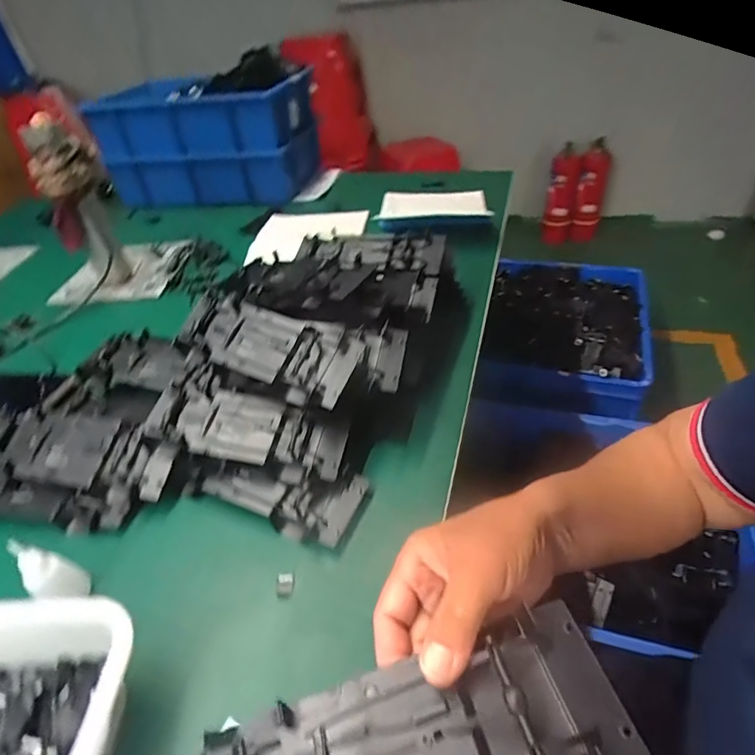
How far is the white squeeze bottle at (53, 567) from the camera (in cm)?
36.2
